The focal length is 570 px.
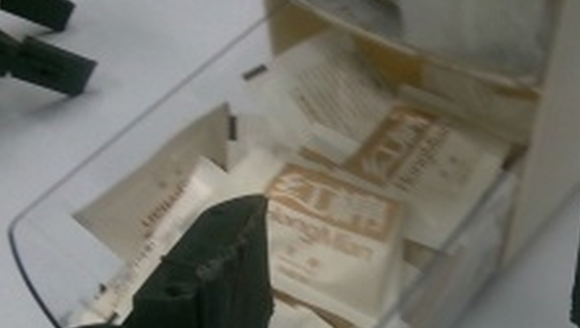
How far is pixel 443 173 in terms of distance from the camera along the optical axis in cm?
18.9

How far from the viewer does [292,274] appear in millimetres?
166

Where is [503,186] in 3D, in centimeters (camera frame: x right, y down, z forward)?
(7.0, 0.7, 17.7)

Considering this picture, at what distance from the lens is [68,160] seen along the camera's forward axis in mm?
305

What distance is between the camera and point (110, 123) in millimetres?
323

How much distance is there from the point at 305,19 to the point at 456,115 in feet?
0.238

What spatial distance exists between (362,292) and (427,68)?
0.094 m

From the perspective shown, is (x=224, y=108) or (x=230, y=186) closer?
(x=230, y=186)

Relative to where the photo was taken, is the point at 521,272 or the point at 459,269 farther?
the point at 521,272

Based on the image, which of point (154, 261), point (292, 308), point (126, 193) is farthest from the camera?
point (126, 193)

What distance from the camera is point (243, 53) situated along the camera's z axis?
0.745 ft

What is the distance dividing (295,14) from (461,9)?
100 millimetres

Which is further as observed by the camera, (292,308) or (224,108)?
(224,108)

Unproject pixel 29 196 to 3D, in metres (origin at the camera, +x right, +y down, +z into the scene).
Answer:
(-0.123, 0.016, 0.289)

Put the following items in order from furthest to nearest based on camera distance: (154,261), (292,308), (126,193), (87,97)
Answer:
1. (87,97)
2. (126,193)
3. (154,261)
4. (292,308)

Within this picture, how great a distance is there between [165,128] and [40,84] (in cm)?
14.8

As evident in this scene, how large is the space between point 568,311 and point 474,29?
0.420 ft

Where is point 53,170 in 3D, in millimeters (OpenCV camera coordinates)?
(-116, 4, 301)

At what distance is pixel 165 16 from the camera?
401 millimetres

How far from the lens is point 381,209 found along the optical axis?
0.180 m

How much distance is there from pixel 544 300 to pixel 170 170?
0.504ft

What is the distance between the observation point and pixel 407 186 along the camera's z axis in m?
0.186

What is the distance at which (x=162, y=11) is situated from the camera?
0.405 m
